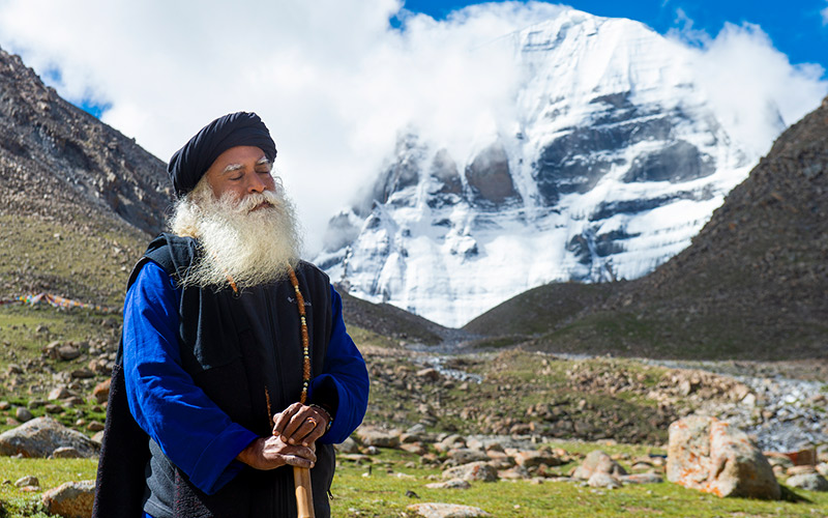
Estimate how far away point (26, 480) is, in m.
6.824
